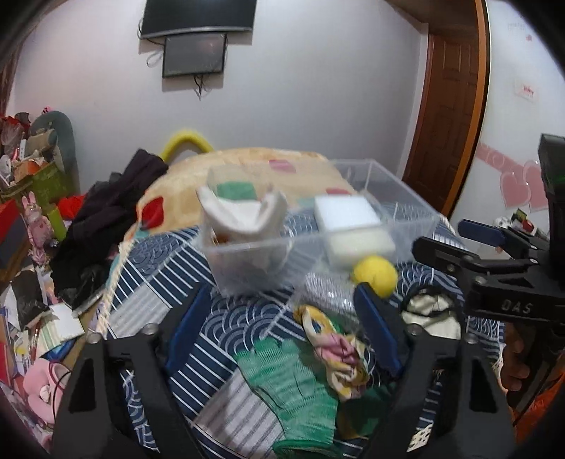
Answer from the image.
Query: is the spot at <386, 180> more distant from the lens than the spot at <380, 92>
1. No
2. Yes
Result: 1
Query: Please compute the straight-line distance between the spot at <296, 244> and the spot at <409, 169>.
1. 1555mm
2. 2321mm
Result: 2
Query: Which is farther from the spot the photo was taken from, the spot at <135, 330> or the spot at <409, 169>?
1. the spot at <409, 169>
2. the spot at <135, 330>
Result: 1
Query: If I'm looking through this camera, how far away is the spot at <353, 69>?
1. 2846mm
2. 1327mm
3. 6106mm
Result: 2
